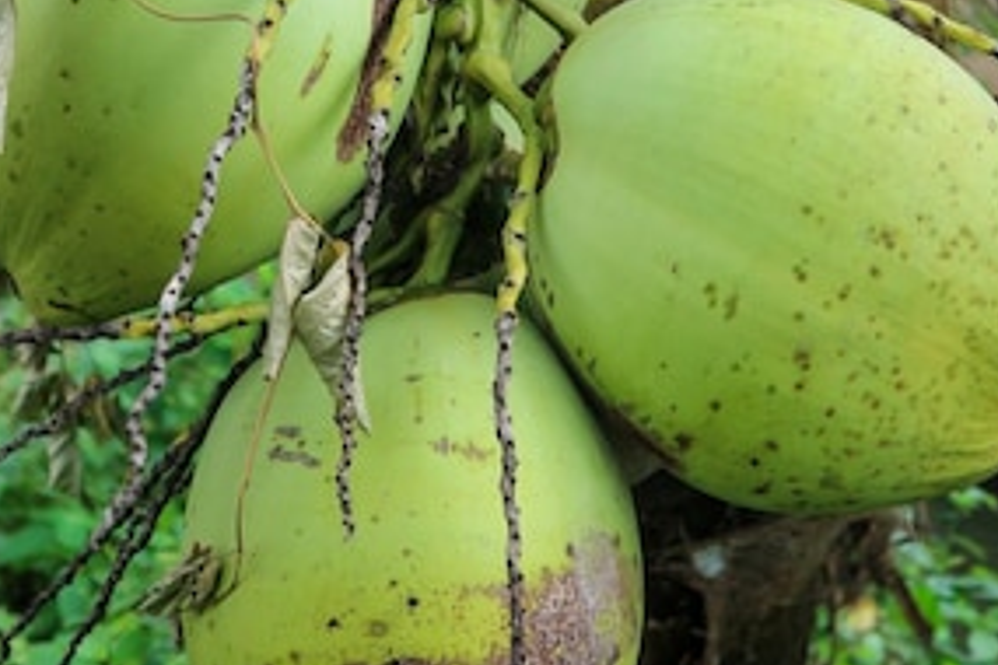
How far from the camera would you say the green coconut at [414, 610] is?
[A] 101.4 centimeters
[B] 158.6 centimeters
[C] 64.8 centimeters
A

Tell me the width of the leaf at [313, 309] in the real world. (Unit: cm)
2.8 centimeters

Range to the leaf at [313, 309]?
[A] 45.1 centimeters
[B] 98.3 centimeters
B

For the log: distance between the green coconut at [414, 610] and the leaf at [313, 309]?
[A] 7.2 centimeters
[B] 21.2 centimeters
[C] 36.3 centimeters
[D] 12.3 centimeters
D

